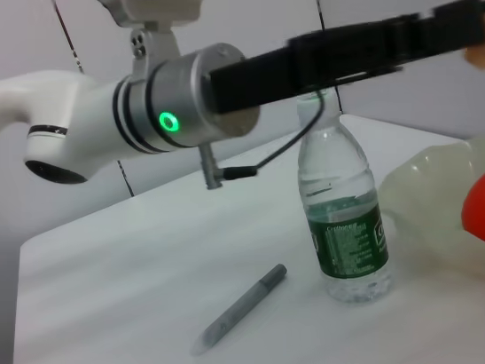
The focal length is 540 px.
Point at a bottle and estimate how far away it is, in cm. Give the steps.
Pixel: (337, 185)
Opposite edges: (304, 206), (375, 189)
Size in the image = √((375 − 304)² + (206 − 189)²) = 73 px
Physical size ≈ 5.7 cm
Distance from the camera = focal length × physical size / size in the image = 540 × 5.7 / 73 = 42.2 cm
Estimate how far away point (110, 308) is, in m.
0.576
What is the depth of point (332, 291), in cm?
46.7
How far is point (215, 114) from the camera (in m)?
0.336
